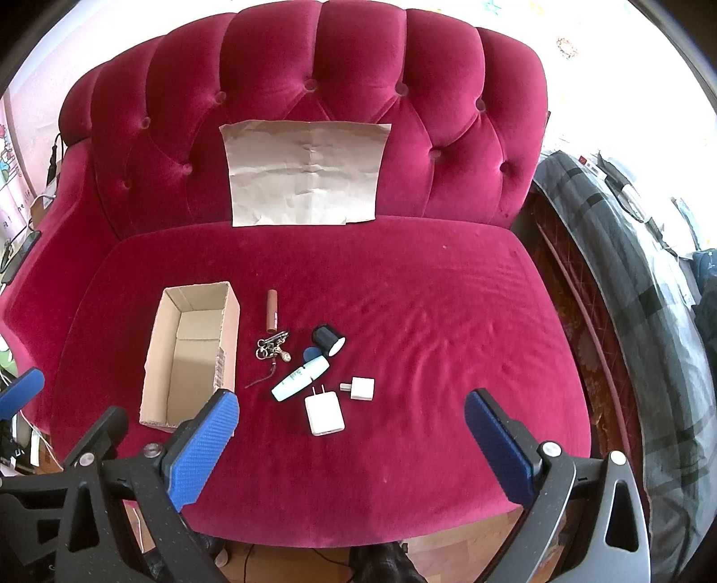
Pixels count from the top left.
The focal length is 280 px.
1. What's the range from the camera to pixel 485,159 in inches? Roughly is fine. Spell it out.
nineteen inches
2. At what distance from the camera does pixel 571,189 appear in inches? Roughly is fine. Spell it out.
twenty-one inches
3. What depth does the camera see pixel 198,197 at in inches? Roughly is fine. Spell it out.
twenty inches
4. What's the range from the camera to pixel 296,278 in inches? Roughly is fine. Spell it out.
eighteen inches
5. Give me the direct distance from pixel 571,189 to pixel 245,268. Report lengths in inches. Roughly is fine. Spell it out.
thirty-four inches
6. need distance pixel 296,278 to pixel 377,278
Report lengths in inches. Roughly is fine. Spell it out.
six inches
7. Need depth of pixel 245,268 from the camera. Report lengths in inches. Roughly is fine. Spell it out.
nineteen inches
